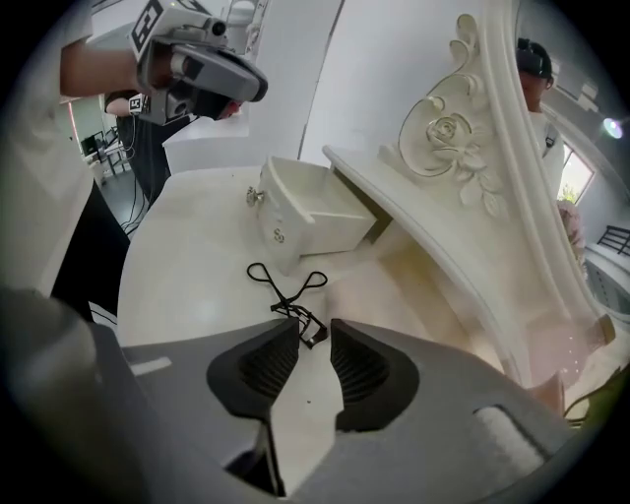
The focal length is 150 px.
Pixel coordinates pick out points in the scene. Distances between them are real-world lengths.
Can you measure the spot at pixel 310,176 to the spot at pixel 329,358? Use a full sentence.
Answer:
The spot at pixel 329,358 lies at a distance from the spot at pixel 310,176 of about 9.9 in.
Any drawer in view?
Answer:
yep
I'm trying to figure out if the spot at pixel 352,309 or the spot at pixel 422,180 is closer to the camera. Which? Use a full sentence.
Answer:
Of the spot at pixel 352,309 and the spot at pixel 422,180, nearest the camera position is the spot at pixel 352,309.
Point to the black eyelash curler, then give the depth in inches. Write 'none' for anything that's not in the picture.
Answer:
286,300, 5.3 in
